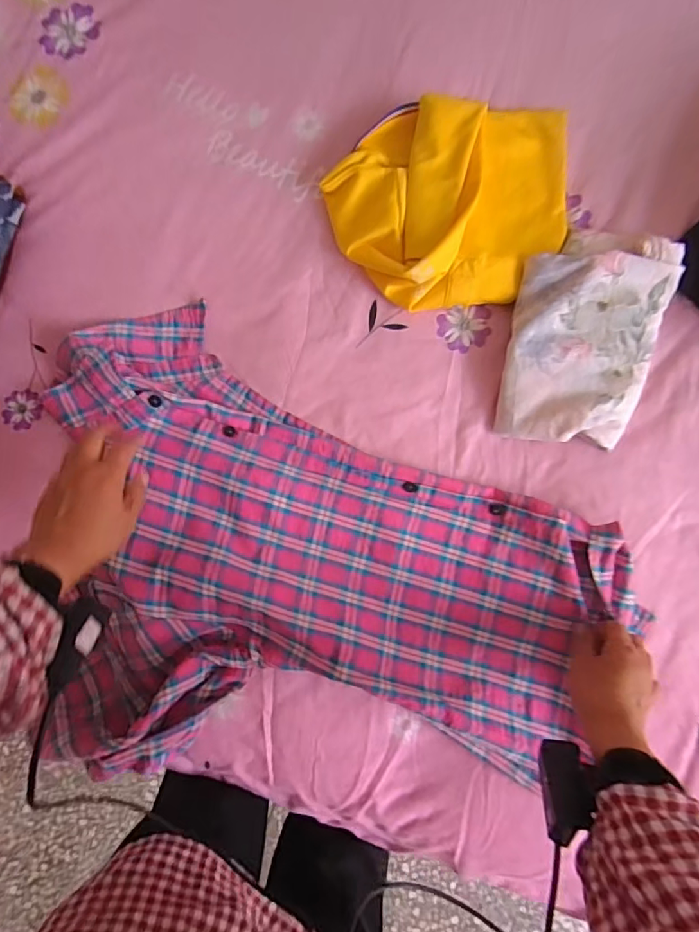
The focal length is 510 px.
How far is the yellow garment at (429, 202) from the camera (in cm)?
55.6
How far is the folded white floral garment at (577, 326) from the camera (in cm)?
55.0
